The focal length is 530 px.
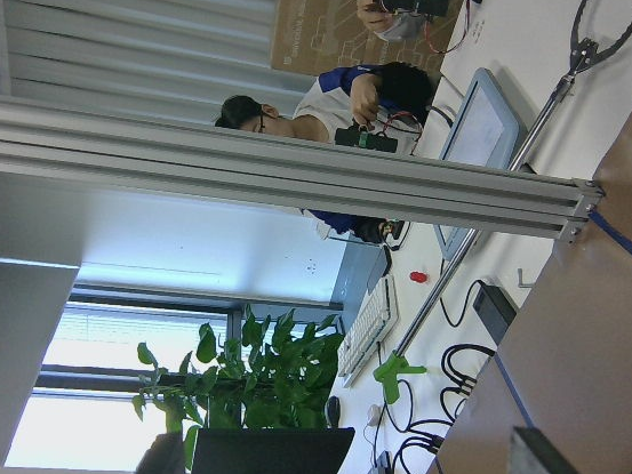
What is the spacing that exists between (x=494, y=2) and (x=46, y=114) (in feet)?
2.77

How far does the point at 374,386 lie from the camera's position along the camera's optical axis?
1374mm

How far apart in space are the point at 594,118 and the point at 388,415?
827 millimetres

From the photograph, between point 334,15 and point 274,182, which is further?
point 334,15

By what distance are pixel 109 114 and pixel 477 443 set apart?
629 mm

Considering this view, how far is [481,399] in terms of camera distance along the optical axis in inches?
29.20

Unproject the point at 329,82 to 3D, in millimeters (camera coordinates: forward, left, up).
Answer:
(1632, -41, 470)

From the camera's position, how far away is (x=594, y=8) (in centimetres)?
72.4

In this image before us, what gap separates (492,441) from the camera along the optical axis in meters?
0.70

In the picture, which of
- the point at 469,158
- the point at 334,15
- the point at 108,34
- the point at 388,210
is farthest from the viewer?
the point at 108,34

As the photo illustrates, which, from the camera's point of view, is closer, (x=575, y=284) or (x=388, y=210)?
(x=388, y=210)

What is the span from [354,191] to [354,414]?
1138mm

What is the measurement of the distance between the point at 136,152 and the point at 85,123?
49 mm

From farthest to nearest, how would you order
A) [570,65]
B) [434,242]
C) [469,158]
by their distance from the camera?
[434,242], [469,158], [570,65]

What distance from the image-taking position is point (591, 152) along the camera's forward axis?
698mm

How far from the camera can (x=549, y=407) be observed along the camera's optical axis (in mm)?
605

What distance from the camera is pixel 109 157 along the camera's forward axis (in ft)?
1.55

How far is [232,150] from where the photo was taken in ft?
1.59

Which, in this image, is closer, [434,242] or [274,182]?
[274,182]

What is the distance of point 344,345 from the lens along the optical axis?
1.59m

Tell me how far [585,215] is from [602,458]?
9.61 inches

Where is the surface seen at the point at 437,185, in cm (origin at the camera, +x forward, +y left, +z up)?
(53.0, -12.0, 5.1)

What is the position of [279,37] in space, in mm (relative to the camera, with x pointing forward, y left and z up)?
(2777, 190, 1036)
